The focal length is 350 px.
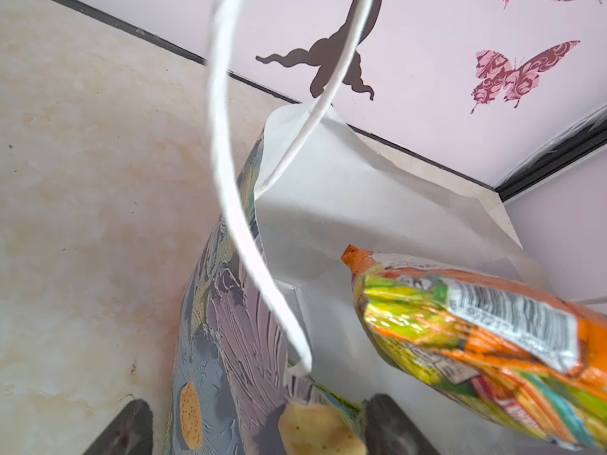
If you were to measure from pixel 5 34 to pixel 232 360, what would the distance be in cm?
50.2

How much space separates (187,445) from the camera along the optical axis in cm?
17.3

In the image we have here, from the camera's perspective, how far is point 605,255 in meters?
0.805

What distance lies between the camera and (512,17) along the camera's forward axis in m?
0.638

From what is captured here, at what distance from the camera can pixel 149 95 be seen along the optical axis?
462 mm

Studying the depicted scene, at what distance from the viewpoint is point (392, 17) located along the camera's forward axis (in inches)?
23.73

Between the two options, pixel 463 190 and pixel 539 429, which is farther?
pixel 463 190

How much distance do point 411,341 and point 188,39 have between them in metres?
0.603

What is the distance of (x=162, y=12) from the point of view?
51.8cm

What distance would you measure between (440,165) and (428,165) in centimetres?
10.0

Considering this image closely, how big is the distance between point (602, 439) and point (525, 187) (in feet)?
3.176

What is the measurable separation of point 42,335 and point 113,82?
320mm

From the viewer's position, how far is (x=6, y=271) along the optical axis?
27.9 centimetres

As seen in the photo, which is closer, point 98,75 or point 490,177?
point 98,75

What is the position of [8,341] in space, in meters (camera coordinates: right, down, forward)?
(-0.249, 0.090, 0.260)

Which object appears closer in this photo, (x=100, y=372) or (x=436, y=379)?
(x=436, y=379)

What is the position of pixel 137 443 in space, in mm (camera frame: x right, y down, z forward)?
(-41, 49, 80)

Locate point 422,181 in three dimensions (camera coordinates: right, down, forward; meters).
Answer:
(0.068, -0.025, 0.214)

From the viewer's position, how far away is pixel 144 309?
0.335m

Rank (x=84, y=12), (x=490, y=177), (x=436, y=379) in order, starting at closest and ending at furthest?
1. (x=436, y=379)
2. (x=84, y=12)
3. (x=490, y=177)

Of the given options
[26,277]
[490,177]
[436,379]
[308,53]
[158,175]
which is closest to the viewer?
[436,379]

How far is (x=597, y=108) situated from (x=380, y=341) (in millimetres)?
985

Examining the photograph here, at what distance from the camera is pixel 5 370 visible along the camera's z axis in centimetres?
25.2
